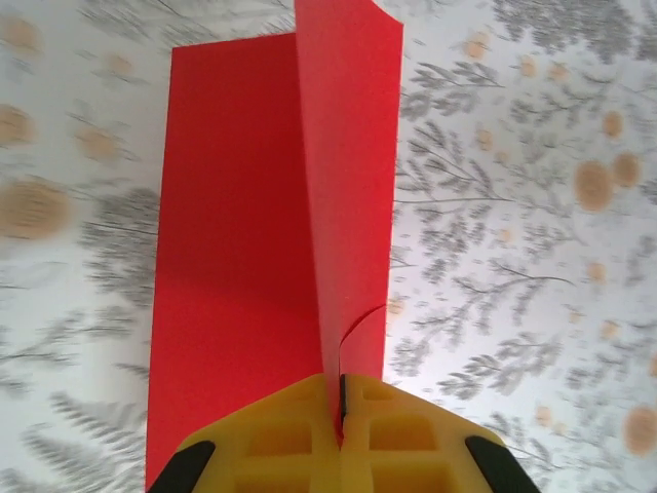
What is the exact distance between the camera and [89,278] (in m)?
0.193

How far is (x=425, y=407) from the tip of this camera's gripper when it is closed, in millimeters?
26

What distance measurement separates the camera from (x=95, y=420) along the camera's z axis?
0.193m

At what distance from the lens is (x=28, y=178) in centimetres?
18.5

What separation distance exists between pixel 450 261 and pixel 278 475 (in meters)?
0.222

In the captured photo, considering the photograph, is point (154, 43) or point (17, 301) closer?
point (17, 301)

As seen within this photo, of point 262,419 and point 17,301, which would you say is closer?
point 262,419

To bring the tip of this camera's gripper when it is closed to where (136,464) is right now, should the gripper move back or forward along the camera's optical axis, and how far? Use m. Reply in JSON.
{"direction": "forward", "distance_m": 0.104}

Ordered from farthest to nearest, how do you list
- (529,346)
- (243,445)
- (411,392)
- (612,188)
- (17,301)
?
(612,188) → (529,346) → (411,392) → (17,301) → (243,445)

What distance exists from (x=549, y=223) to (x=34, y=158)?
1.047 feet

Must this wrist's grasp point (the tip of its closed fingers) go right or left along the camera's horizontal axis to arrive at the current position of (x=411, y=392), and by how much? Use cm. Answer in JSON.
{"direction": "right", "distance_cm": 4.8}

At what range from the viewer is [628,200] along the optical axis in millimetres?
321

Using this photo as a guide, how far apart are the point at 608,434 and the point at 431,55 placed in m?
0.314

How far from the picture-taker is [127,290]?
19.8cm

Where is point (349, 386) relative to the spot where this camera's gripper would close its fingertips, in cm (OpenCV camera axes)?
(0.2, -0.5, -1.1)

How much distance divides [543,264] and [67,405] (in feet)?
0.999

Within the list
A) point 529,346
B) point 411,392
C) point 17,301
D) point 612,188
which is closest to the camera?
point 17,301

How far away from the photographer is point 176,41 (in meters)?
0.208

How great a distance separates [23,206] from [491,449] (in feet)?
0.705

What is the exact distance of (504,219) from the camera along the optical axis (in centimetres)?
27.8

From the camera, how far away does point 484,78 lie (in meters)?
0.274

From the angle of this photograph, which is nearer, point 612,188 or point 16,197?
point 16,197

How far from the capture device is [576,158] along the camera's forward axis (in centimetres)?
30.2

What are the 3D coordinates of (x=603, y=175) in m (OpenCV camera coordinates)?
(0.213, -0.057, 0.312)

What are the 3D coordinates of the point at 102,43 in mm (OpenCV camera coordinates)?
(-114, -101, 196)

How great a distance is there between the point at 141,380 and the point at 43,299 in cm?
6.0

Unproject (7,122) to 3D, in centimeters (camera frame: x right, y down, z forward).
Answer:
(-15.0, -5.7, 18.3)
